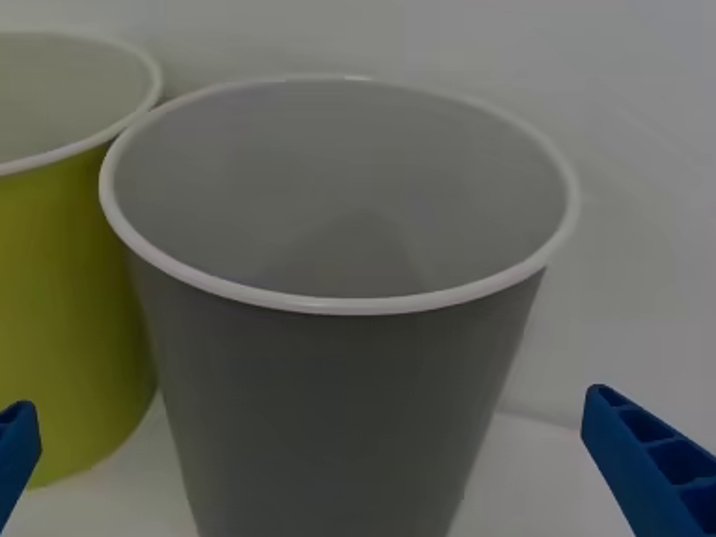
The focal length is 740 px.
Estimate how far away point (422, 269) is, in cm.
42.8
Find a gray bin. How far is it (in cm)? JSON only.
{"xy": [332, 323], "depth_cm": 24.8}
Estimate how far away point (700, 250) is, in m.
0.408
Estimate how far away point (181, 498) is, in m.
0.441
